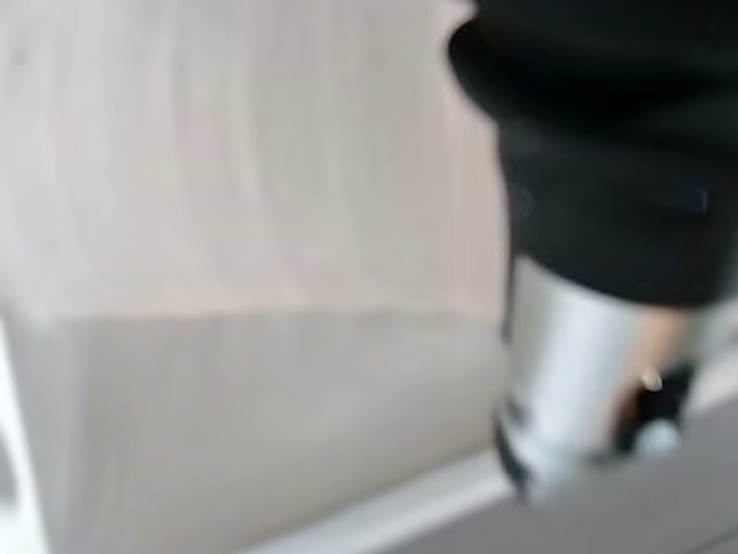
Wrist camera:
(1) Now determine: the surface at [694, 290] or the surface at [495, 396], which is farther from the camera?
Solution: The surface at [495, 396].
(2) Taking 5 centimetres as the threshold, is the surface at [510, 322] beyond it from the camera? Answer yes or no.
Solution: Yes.
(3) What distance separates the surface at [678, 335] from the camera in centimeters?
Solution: 6.7 centimetres.
